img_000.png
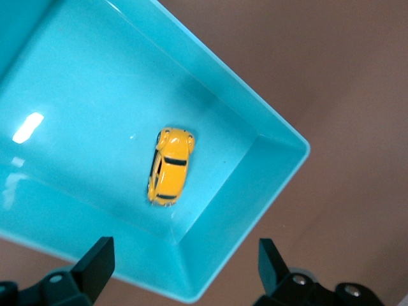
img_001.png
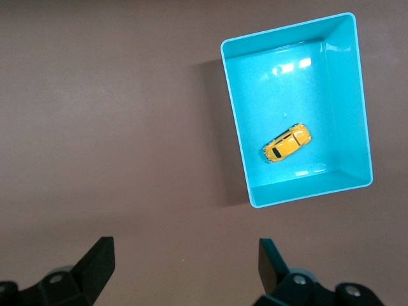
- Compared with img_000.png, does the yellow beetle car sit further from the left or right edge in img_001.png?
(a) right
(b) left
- b
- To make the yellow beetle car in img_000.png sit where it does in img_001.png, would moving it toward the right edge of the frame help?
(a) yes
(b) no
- a
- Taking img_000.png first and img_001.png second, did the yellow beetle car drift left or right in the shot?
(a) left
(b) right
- b
